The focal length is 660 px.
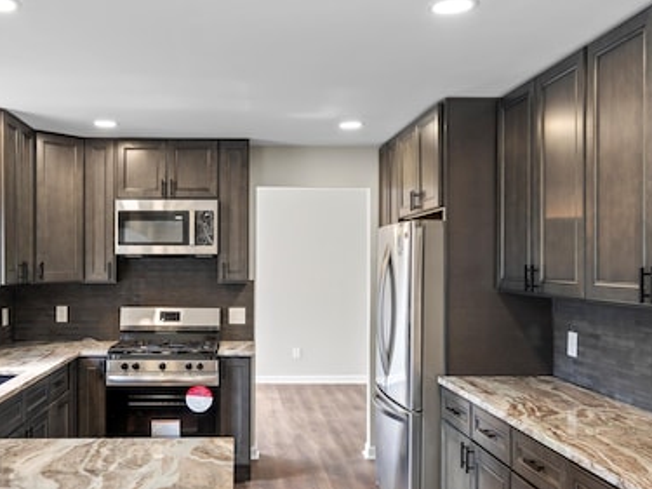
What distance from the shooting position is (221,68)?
300 cm

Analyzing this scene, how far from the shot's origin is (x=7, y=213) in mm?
3750

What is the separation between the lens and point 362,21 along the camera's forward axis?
96.9 inches

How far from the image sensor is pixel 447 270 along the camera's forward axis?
3.65 m

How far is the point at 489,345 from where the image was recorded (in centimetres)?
366

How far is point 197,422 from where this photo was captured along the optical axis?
4223 millimetres

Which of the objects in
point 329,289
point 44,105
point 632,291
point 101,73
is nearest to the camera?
point 632,291

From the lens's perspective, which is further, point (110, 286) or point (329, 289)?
point (329, 289)

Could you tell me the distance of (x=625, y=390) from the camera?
3038mm

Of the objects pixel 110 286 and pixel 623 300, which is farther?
pixel 110 286

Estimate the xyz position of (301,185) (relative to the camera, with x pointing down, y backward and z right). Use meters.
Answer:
(-0.44, -5.02, -0.19)

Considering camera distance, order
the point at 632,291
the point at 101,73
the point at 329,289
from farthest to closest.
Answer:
the point at 329,289 > the point at 101,73 > the point at 632,291

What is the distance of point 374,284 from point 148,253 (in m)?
1.66

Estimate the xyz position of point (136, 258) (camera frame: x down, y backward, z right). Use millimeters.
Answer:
(105, -4829, -1421)

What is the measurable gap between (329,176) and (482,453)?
257cm

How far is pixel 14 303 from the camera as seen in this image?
4.59m

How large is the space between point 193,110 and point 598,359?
2476mm

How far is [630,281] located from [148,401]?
2896 millimetres

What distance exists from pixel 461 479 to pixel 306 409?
342 centimetres

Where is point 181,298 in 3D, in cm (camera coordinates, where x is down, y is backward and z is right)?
(41, -486, -108)

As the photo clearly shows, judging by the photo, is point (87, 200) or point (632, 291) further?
point (87, 200)

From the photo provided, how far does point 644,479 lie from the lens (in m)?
1.96

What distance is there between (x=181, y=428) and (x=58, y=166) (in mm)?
1963
